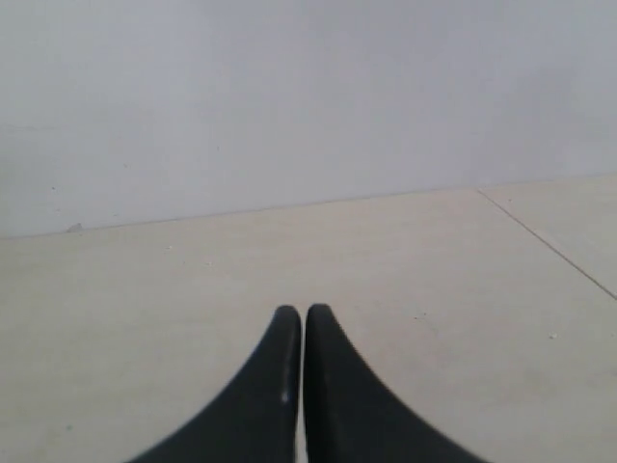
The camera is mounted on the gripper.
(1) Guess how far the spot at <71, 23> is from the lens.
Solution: 54 cm
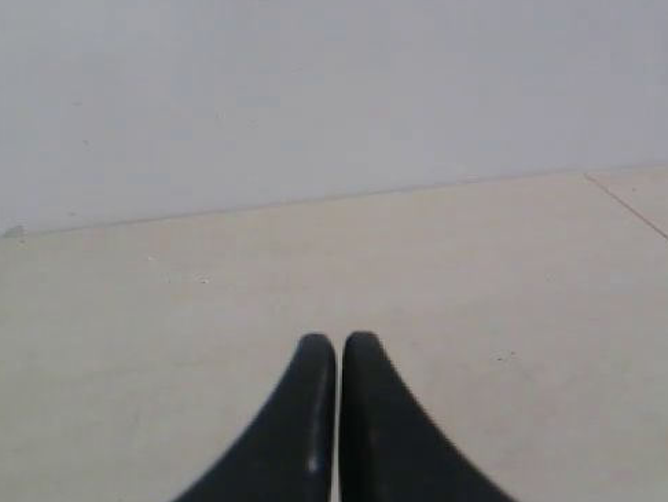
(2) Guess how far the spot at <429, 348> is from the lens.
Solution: 45 cm
